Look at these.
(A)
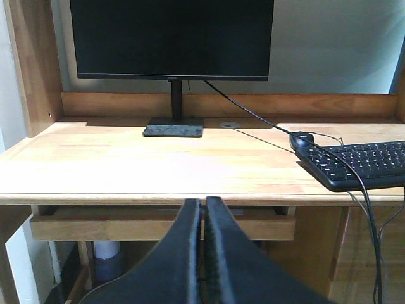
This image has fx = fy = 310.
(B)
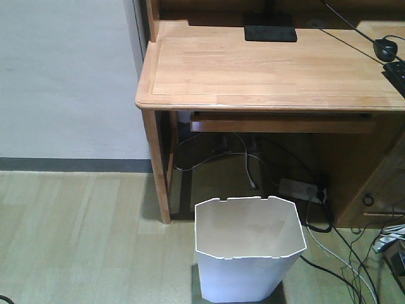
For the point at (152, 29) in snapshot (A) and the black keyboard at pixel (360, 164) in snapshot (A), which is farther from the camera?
point at (152, 29) in snapshot (A)

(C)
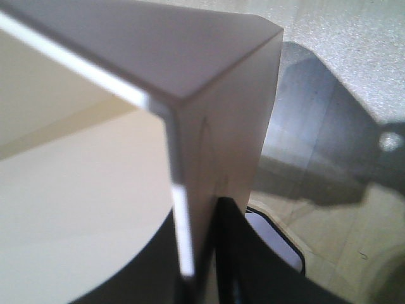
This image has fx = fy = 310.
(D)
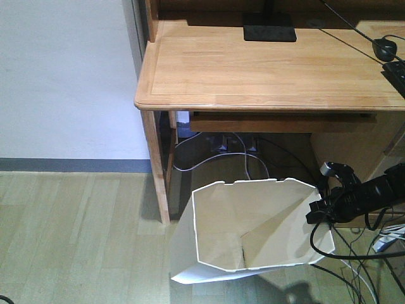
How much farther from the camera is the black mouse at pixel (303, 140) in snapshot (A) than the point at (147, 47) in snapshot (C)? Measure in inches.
28.7

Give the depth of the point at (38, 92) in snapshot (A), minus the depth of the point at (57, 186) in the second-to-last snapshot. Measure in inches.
21.0

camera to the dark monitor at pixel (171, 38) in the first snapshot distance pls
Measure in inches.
33.4

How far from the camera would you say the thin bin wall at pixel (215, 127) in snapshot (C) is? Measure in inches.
3.4

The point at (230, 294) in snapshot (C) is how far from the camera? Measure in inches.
3.3

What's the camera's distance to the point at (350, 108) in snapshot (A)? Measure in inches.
44.5

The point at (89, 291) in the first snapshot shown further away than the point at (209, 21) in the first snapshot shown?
Yep.

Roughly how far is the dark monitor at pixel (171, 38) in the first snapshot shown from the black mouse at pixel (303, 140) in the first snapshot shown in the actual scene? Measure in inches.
17.3

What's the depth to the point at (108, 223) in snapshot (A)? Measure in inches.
24.7

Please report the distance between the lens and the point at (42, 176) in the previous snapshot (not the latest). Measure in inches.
12.5

